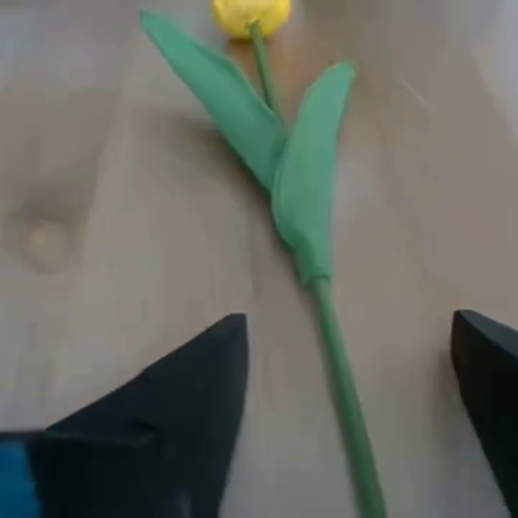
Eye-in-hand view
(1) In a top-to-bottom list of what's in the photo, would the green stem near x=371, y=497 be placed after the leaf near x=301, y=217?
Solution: Yes
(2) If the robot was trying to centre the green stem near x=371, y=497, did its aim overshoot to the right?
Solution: No
